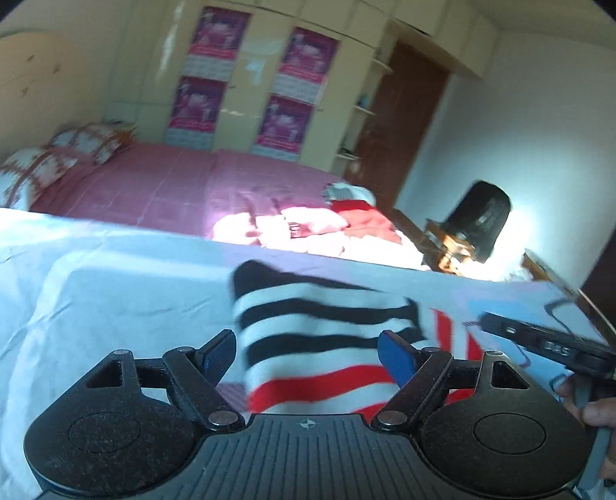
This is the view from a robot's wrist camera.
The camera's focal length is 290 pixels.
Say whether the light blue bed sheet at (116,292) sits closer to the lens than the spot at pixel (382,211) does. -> yep
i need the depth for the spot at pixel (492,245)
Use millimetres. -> 2220 mm
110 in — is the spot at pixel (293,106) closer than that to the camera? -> yep
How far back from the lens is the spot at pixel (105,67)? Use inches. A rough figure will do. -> 51 in
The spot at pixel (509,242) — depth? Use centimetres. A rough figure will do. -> 210 cm
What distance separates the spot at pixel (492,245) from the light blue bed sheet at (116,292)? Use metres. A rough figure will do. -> 2.70 m
